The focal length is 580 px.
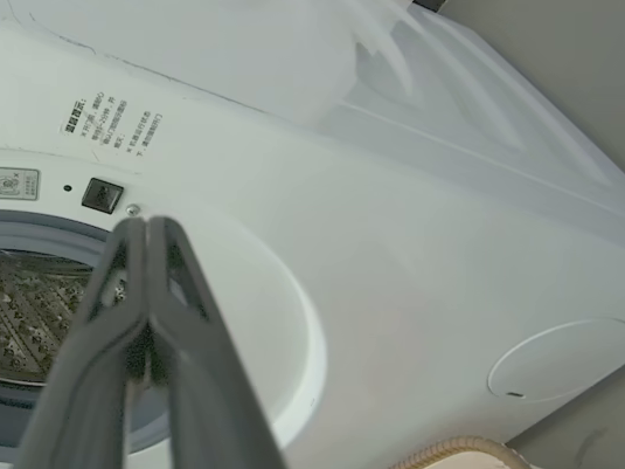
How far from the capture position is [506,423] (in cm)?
59.7

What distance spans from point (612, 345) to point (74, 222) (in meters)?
0.431

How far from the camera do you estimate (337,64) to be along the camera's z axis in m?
0.439

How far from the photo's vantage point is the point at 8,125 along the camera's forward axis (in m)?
0.275

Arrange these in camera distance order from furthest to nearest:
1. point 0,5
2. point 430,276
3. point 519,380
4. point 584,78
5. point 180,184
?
point 584,78, point 519,380, point 430,276, point 180,184, point 0,5

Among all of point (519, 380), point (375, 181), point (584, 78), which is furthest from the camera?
point (584, 78)

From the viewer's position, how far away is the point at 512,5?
82.7 cm

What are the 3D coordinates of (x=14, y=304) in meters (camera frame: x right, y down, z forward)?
(-0.383, 0.095, 0.691)

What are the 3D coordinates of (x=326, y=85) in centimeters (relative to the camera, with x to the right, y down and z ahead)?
(0.8, -9.8, 39.4)

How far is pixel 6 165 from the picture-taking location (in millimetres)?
312

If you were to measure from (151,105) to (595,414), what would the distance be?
0.502 meters

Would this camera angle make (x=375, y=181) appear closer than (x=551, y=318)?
Yes

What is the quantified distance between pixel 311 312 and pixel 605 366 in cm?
26.9

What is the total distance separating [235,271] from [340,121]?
12.9 centimetres

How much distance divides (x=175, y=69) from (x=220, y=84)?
0.088ft

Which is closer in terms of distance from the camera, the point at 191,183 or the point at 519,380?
the point at 191,183

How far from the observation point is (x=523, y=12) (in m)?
0.807

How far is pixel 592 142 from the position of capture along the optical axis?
681 mm

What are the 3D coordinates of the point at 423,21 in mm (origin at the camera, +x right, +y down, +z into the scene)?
(131, -263, 763)

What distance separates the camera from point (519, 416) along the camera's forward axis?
0.591 metres

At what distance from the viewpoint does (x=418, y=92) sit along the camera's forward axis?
491 millimetres

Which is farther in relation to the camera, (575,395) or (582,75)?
(582,75)

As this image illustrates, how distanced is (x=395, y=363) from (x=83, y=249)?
0.861ft
